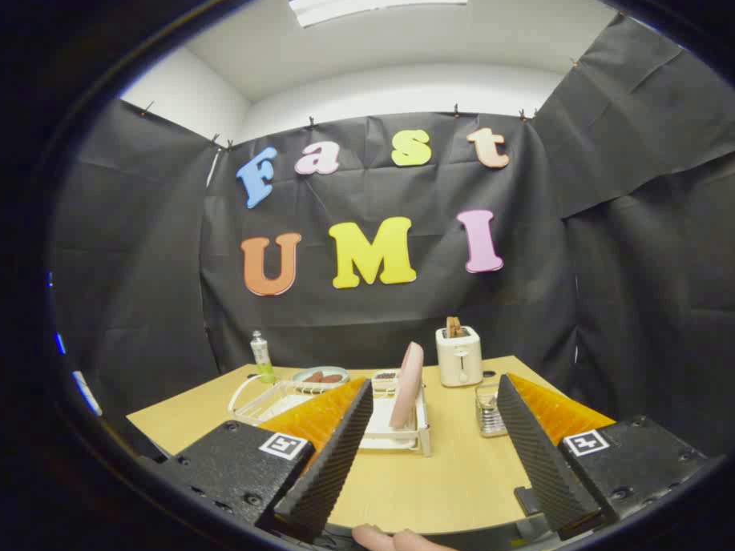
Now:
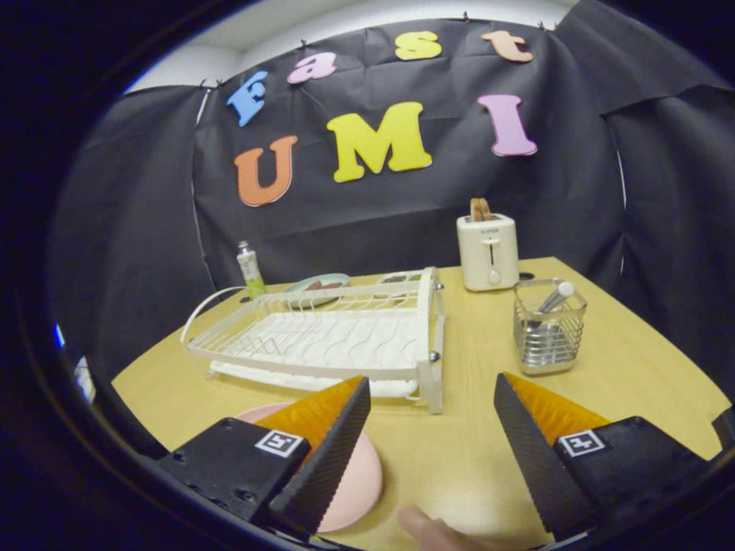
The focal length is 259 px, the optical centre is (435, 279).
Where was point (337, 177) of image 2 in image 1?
[335, 283]
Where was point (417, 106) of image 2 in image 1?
[406, 222]
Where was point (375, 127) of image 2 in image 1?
[370, 240]
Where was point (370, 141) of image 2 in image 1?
[365, 253]
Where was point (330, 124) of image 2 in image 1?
[332, 230]
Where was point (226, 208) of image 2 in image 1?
[231, 289]
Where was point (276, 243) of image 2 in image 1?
[280, 334]
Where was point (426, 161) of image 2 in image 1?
[412, 276]
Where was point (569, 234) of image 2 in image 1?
[527, 335]
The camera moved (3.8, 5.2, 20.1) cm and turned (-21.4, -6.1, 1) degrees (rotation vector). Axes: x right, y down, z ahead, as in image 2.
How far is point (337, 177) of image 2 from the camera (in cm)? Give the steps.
Match in image 1: (335, 283)
Lens distortion: too large to triangulate
Depth ≈ 79.1 cm
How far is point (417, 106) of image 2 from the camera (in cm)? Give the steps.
Match in image 1: (406, 222)
Lens distortion: too large to triangulate
Depth ≈ 70.2 cm
